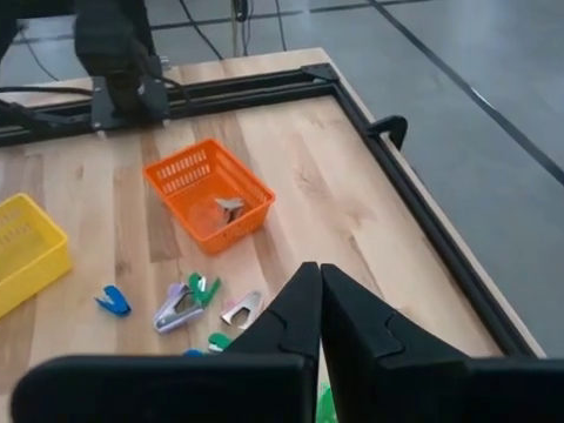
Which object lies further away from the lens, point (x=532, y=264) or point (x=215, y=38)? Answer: Point (x=215, y=38).
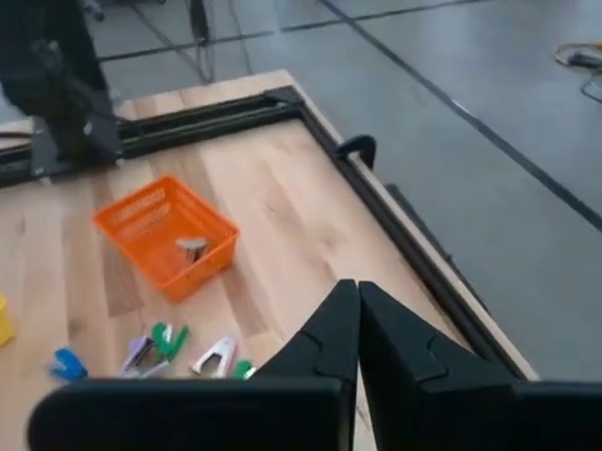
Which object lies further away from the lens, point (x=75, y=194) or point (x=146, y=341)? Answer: Point (x=75, y=194).
